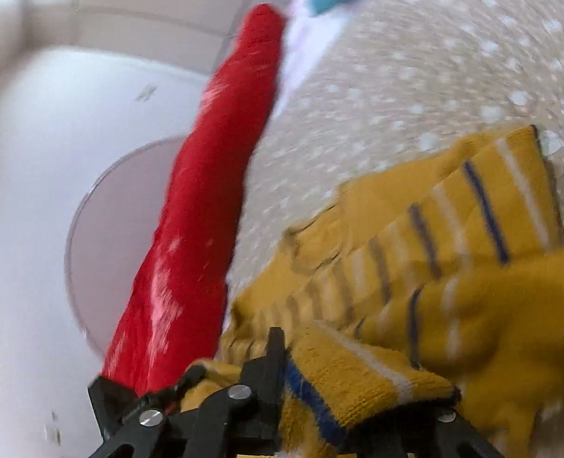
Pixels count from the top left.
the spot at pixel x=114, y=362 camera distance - 824 mm
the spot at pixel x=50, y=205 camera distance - 1195 mm
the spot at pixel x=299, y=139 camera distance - 375 mm
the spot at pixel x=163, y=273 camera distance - 552 mm
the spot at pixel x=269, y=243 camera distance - 373 mm
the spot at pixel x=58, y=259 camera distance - 1137 mm
